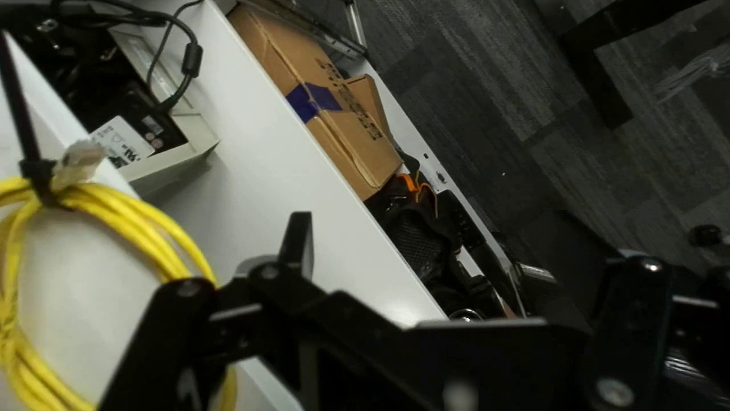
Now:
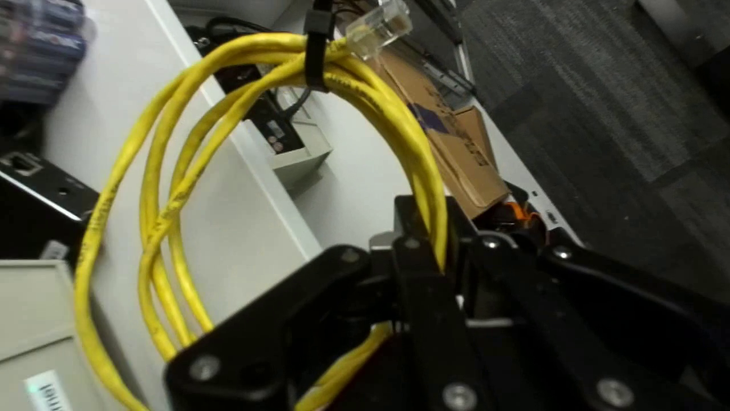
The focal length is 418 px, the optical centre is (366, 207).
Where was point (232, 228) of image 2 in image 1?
[109, 281]
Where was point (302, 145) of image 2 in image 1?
[185, 140]
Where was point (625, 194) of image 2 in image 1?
[503, 153]
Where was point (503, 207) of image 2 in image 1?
[397, 179]
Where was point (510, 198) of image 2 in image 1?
[403, 169]
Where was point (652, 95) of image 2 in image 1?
[524, 61]
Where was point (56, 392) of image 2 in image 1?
out of view
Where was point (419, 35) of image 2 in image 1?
[306, 5]
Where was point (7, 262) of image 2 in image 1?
out of view
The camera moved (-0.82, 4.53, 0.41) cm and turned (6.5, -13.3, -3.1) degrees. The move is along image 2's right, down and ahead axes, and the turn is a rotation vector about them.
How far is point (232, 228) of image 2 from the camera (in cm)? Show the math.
Match in image 1: (109, 281)
Lens distortion: small
Corrected for the turn = (109, 281) rotated by (-6.5, 13.3, 3.1) degrees = (219, 310)
Shift in y = 310 − 228 = 82 px
Pixels from centre = 310 − 207 = 103 px
Depth = (focal length × move down − pixels from centre × move ahead) / shift = (418 × 4.53 − 103 × 0.41) / 82 = (1893.54 − 42.23) / 82 = 1851.31 / 82 = 22.6 cm
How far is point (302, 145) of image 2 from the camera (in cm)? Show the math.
Match in image 1: (185, 140)
Lens distortion: small
Corrected for the turn = (185, 140) rotated by (-6.5, 13.3, 3.1) degrees = (295, 185)
Shift in y = 185 − 145 = 40 px
Pixels from centre = 185 − 207 = -22 px
Depth = (focal length × move down − pixels from centre × move ahead) / shift = (418 × 4.53 − (-22) × 0.41) / 40 = (1893.54 − (-9.02)) / 40 = 1902.56 / 40 = 47.6 cm
